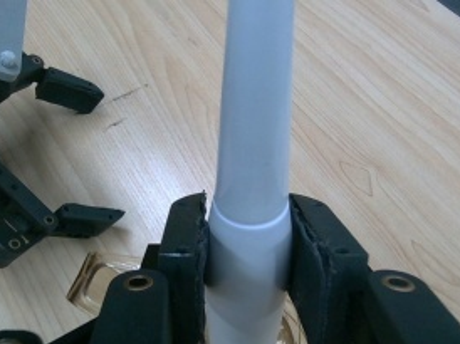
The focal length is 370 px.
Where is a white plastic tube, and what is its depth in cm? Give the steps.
Location: (250, 222)
Edges: (214, 199), (288, 202)
Apparent size = sqrt((288 - 214)**2 + (202 - 199)**2) = 74 px
Actual size ~ 1.7 cm
Distance from the camera = focal length * actual size / apparent size = 370 * 1.7 / 74 = 8.5 cm
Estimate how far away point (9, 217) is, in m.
0.18
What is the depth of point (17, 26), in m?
0.15
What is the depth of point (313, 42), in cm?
30.0
